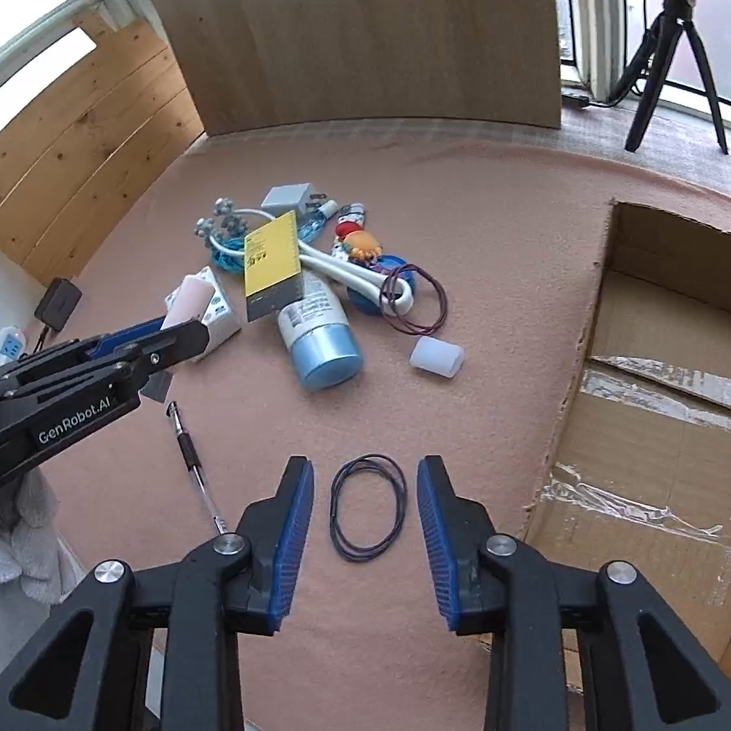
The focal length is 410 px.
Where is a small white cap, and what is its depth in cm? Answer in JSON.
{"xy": [436, 356], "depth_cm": 25.0}
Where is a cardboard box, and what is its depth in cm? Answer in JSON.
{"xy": [691, 463], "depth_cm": 17.3}
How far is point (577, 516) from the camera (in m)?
0.185
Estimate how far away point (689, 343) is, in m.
0.203
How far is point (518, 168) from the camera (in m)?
0.324
